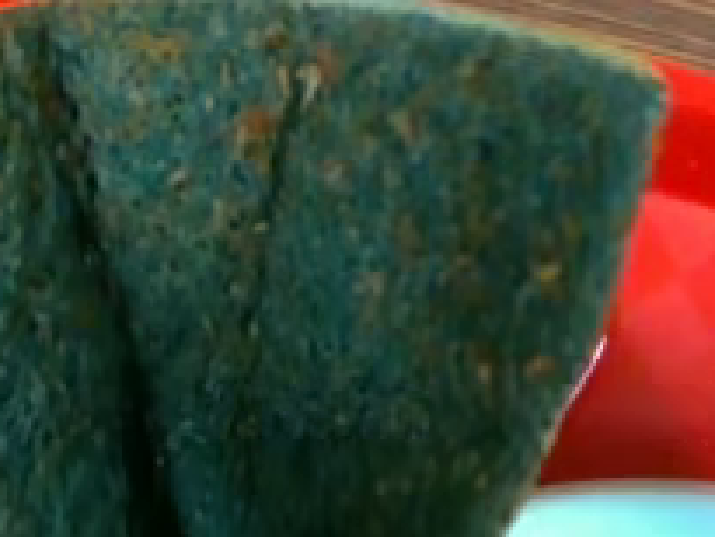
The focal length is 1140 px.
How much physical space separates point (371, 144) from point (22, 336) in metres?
0.025

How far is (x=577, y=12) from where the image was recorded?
0.187m

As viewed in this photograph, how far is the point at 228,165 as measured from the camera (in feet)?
0.241

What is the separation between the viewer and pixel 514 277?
0.069m

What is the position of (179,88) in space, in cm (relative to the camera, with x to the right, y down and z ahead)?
(-1.2, -1.2, 7.4)

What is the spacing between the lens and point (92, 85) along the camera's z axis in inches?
2.94

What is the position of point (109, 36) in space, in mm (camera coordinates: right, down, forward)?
(-17, -15, 75)

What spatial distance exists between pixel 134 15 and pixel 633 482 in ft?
0.434

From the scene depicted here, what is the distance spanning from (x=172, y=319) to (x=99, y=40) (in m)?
0.019

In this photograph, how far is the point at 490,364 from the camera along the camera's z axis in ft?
0.227

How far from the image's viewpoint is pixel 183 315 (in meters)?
0.075

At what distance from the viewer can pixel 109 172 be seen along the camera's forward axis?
74 millimetres

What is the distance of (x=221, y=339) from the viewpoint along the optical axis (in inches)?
2.94

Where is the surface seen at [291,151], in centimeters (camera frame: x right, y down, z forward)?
(-0.4, -0.7, 7.3)

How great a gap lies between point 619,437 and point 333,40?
129 mm

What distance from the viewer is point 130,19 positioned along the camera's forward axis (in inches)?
2.94
